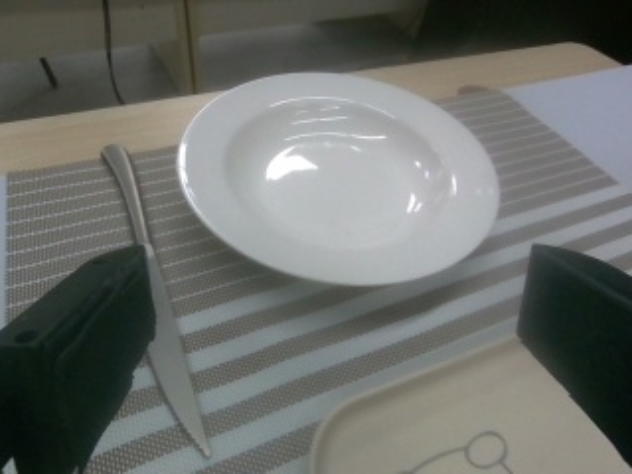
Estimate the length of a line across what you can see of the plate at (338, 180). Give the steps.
Actual span ≈ 20.2 cm
Edge pixels: (179, 147), (497, 211)
Span in the image = √((497 - 179)² + (211 - 147)²) = 324 px
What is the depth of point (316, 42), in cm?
173.0
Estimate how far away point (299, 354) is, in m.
0.221
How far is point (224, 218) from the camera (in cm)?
24.0
